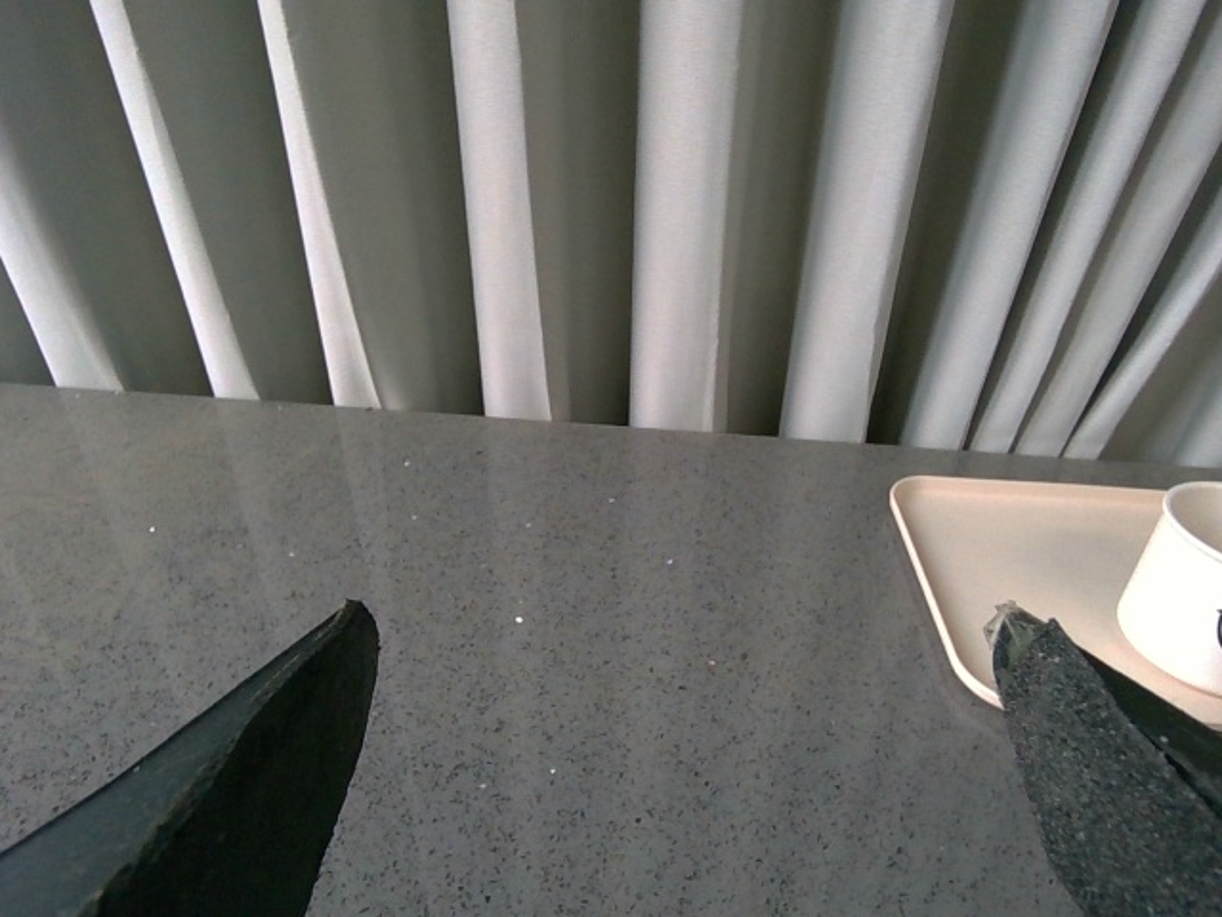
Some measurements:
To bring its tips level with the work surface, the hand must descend 9.5 inches.
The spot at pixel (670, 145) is 9.2 inches above the work surface.
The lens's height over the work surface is 12.3 inches.
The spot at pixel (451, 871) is 0.0 inches above the work surface.
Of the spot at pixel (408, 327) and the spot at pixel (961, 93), the spot at pixel (961, 93) is higher.
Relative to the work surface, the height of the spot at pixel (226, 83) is 10.4 inches.
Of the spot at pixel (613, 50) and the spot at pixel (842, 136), the spot at pixel (842, 136) is lower.
